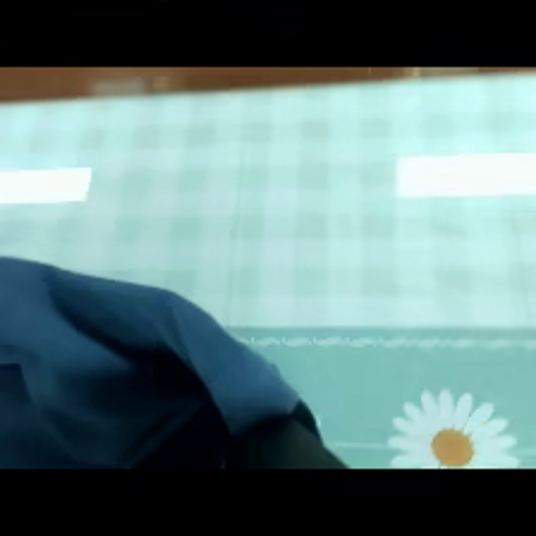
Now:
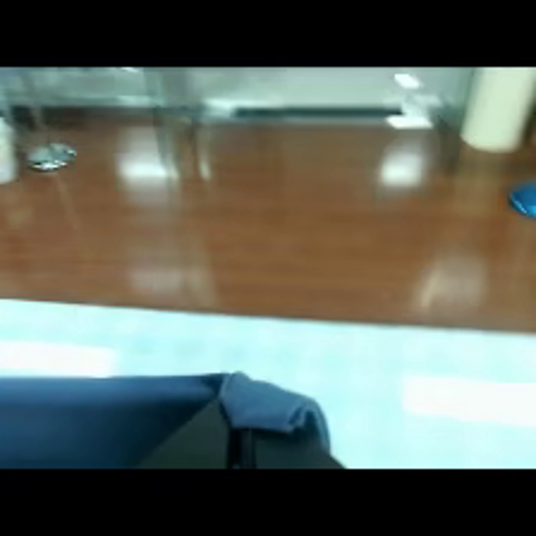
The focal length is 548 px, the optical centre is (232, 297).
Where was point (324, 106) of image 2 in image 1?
out of view
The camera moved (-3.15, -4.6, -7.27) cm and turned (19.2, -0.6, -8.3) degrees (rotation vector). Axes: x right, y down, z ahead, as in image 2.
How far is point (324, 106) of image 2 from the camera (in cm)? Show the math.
Same point in image 1: out of view, so can't triangulate
Depth ≈ 132.7 cm
